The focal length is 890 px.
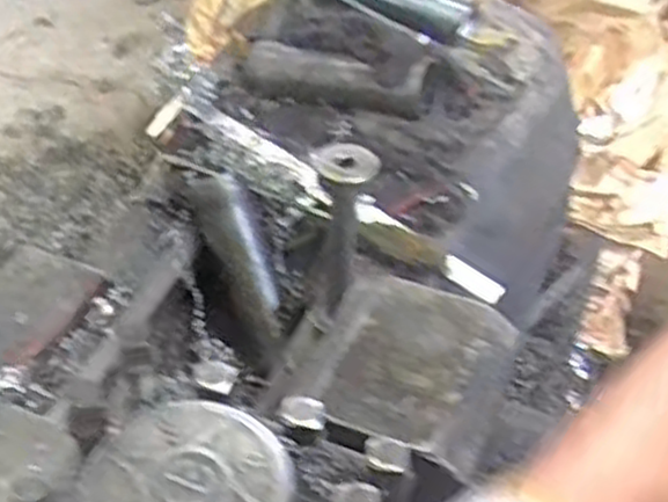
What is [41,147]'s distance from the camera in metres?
2.166

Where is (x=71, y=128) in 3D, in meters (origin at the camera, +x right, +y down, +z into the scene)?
(-0.670, -0.312, 2.234)

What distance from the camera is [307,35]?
928 mm

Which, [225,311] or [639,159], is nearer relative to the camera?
[225,311]

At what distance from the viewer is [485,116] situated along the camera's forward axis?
3.013ft

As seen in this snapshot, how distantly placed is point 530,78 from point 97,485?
30.13 inches

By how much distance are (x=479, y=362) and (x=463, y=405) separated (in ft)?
0.119

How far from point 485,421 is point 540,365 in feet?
1.967

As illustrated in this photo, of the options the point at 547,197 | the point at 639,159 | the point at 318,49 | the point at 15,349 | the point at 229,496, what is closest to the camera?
the point at 229,496

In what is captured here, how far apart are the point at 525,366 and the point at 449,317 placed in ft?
1.849

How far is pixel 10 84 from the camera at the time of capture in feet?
7.708

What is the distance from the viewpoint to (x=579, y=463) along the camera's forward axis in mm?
261

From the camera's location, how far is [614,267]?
4.889 ft

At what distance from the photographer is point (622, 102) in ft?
4.932

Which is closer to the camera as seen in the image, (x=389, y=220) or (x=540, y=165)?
(x=389, y=220)

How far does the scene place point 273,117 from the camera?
948 mm

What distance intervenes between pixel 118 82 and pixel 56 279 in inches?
75.58

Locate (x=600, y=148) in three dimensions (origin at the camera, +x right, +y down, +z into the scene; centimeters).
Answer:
(40.7, -15.6, 140.3)

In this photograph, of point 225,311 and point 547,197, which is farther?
point 547,197

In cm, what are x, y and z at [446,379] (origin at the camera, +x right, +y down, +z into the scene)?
(6.9, 7.9, 55.5)

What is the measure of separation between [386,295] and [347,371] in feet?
0.230

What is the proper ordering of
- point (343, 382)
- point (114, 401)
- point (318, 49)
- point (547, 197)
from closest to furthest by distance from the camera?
point (114, 401) < point (343, 382) < point (318, 49) < point (547, 197)

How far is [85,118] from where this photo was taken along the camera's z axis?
225.8cm
